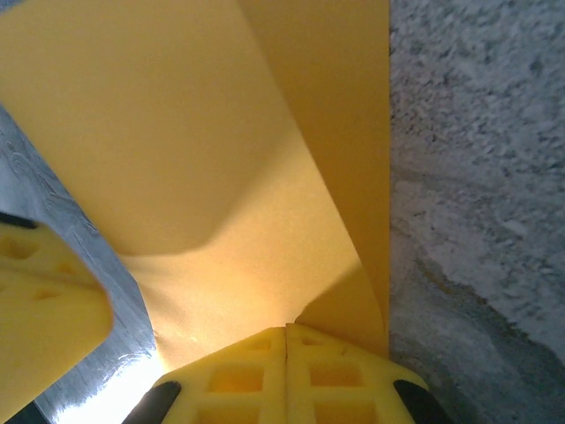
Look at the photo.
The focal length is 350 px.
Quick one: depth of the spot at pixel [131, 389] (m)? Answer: approximately 0.178 m
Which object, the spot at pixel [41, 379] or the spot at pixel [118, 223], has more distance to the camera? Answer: the spot at pixel [118, 223]
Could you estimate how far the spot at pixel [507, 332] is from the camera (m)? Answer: approximately 0.060 m
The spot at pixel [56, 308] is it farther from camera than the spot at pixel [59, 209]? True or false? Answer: false
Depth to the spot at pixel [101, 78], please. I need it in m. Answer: approximately 0.103 m
